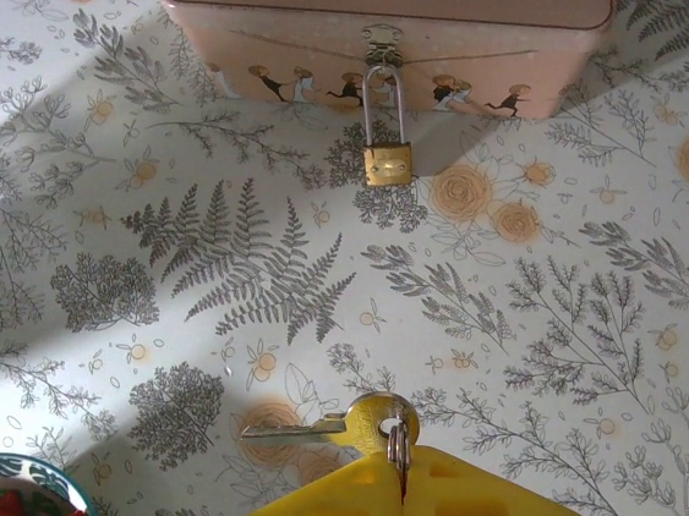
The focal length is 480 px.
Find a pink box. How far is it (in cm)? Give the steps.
Pixel: (502, 58)
Edges: (203, 58), (586, 58)
Apparent span = 586 − 203 = 383 px
Actual span ≈ 22.5 cm
Distance = focal length × actual span / apparent span = 480 × 22.5 / 383 = 28.2 cm
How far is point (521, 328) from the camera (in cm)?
30.0
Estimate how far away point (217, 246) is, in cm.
31.0
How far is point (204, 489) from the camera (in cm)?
28.0
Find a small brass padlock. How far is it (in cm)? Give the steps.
Pixel: (387, 159)
Edges: (385, 65), (389, 184)
Apparent span = √((389 − 385)² + (184 − 65)²) = 119 px
Actual span ≈ 7.0 cm
Distance = focal length × actual span / apparent span = 480 × 7.0 / 119 = 28.2 cm
